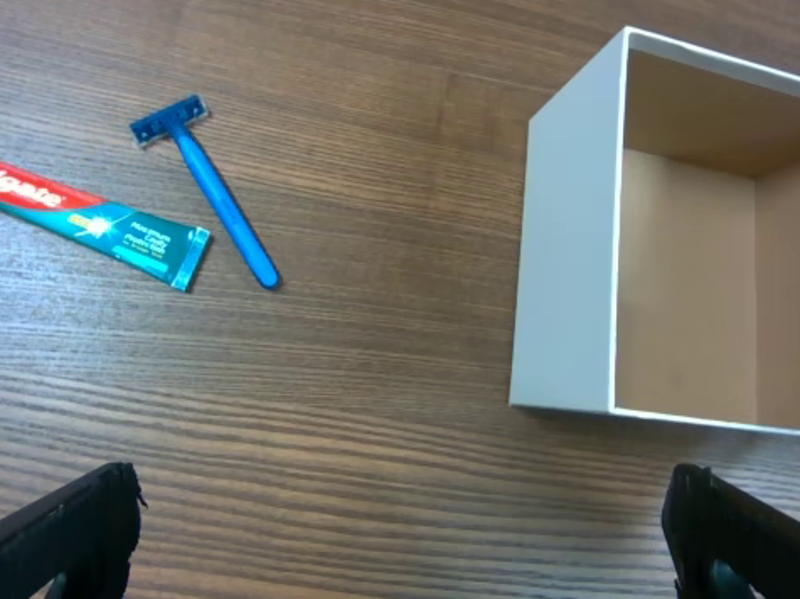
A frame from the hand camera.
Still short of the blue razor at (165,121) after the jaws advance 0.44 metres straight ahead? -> No
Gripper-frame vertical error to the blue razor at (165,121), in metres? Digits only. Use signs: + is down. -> -0.029
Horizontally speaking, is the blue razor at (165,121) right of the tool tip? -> No
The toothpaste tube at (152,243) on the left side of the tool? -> Yes
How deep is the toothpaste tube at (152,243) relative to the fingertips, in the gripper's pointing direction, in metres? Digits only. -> 0.193
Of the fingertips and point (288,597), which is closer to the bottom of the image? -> Point (288,597)
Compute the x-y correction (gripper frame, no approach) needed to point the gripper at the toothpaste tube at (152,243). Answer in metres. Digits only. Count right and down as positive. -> -0.130, 0.026
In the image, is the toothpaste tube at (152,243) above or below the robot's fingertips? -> Above
